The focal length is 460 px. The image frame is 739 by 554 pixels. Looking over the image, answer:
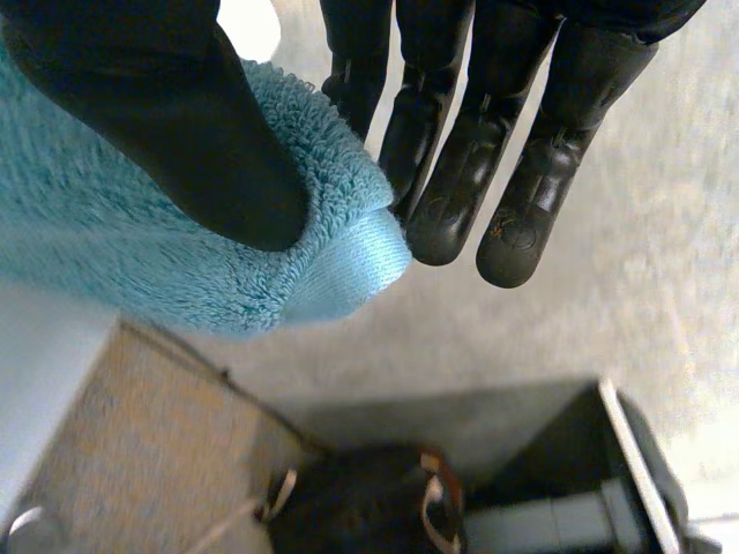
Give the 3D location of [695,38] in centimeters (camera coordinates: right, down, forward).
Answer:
(37.5, -26.7, 51.2)

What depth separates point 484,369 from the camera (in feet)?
3.188

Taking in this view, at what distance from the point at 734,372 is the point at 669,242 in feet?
1.407

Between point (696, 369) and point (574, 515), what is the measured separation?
1.273 ft

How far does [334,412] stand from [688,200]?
2.835 ft

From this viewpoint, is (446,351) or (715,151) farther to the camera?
(446,351)

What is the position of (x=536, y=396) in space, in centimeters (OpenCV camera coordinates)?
(38.8, 28.0, 102.9)

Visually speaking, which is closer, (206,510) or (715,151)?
(715,151)

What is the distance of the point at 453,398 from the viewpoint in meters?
1.061

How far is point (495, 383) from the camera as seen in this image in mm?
1007

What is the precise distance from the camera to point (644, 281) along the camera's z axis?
766mm

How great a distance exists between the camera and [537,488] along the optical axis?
136.6cm

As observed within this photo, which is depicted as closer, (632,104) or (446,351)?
(632,104)

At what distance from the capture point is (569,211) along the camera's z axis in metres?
0.683

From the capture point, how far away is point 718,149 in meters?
0.599

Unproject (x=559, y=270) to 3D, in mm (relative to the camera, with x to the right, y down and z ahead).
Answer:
(327, -4, 765)

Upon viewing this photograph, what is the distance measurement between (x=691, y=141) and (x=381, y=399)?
789 millimetres

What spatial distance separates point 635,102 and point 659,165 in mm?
111

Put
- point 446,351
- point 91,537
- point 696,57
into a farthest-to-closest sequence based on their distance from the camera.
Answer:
1. point 446,351
2. point 91,537
3. point 696,57

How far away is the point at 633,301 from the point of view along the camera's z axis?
2.632 feet

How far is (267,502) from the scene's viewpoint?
105.9 centimetres

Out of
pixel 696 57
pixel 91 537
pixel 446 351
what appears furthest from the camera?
pixel 446 351

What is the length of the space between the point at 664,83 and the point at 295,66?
1.525 ft
